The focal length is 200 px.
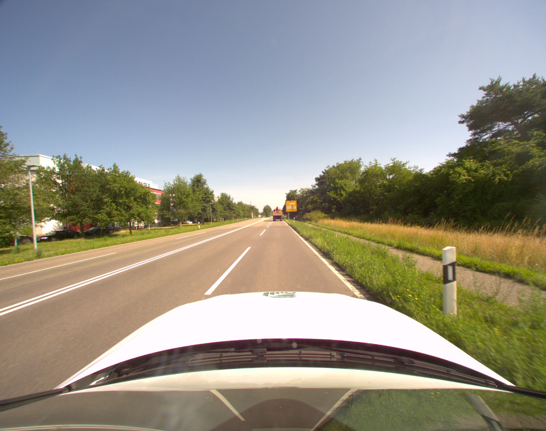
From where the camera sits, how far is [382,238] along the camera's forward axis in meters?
10.9

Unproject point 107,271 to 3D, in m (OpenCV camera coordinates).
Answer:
(-4.91, 1.65, 5.93)

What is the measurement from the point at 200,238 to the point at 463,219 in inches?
950

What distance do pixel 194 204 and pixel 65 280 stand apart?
41.0 meters

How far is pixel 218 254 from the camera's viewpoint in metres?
8.07

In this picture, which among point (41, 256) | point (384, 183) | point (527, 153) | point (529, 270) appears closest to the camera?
point (529, 270)

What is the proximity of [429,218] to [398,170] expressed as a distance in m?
9.08

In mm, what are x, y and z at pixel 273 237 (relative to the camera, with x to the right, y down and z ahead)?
(-206, 1619, 14637)

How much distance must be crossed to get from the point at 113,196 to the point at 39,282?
2592cm

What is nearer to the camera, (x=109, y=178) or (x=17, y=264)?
(x=17, y=264)

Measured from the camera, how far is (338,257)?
6.38 m

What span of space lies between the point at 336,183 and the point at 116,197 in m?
39.6

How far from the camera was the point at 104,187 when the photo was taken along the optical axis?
84.9ft

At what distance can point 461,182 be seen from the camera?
59.7 ft

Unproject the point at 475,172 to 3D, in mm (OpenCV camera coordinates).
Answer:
(17847, -3684, 18359)

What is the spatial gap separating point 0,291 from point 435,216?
30.1 m

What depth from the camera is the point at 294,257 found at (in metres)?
7.31

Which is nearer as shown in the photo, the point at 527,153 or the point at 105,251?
the point at 105,251

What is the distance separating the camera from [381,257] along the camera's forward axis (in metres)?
6.07

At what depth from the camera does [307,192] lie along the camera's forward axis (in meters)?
71.6

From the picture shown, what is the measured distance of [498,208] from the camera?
16.7 meters

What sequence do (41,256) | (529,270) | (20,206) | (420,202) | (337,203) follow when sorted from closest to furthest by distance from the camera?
1. (529,270)
2. (41,256)
3. (20,206)
4. (420,202)
5. (337,203)

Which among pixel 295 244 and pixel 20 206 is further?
pixel 20 206
